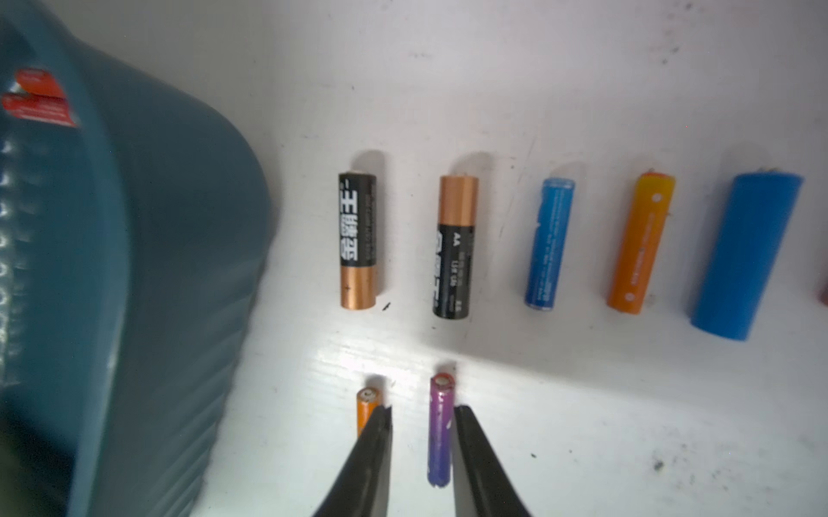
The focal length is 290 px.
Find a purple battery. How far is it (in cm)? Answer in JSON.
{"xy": [441, 415], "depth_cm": 11.7}
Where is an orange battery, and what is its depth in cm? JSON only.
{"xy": [653, 187], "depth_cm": 9.2}
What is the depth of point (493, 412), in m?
0.122
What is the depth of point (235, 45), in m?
0.115
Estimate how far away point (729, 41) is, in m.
0.091
